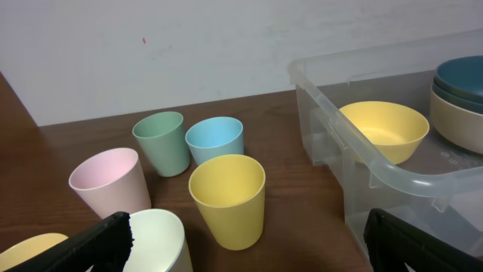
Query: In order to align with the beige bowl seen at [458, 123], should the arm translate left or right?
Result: Right!
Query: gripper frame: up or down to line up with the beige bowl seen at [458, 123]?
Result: In the gripper's frame, the vertical direction toward the beige bowl seen at [458, 123] is down.
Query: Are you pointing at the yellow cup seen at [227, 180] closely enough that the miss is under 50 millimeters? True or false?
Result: False.
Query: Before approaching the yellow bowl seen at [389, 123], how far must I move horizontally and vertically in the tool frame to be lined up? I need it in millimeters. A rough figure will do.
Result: Move 220 millimeters to the right and 71 millimeters down.
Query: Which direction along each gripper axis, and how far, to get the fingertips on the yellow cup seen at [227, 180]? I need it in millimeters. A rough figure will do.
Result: In the end effector's own frame, reaching the yellow cup seen at [227, 180] takes a move of 18 millimeters to the left, 99 millimeters down and 162 millimeters forward.
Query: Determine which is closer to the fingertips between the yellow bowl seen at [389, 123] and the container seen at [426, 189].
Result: Pretty sure it's the container.
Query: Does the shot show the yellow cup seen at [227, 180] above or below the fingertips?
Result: The yellow cup seen at [227, 180] appears above the fingertips in the shot.
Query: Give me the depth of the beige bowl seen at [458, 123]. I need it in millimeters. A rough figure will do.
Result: It's about 305 millimeters away.
